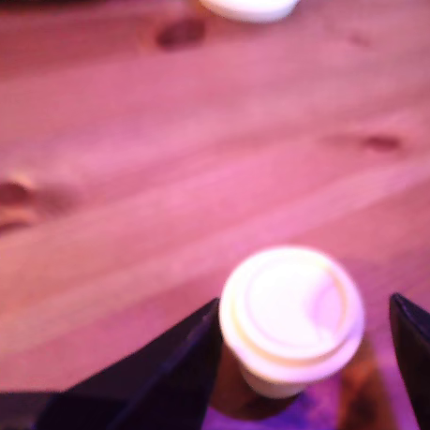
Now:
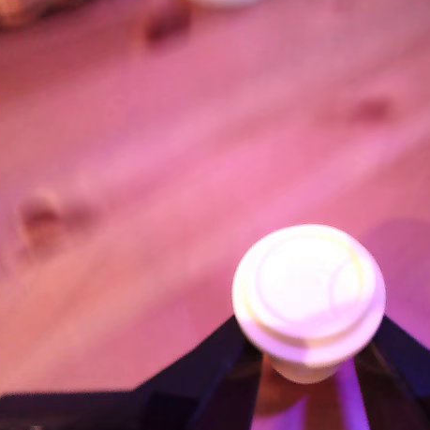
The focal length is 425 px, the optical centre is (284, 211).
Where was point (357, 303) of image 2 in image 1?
moved
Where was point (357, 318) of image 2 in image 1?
moved
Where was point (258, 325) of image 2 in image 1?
moved
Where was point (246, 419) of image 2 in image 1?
on the gripper
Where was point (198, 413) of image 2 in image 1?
on the gripper
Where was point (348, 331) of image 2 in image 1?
moved
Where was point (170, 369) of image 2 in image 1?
on the gripper
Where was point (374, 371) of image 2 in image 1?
on the gripper
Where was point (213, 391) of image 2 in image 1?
on the gripper
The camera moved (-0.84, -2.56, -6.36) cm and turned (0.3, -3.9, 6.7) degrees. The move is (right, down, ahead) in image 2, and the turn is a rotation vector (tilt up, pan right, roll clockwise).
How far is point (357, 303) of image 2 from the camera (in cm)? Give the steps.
Match in image 1: it moved, so can't triangulate
Depth by eye: about 9.6 cm
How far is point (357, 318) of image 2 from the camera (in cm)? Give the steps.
Match in image 1: it moved, so can't triangulate
Depth by eye: about 9.4 cm
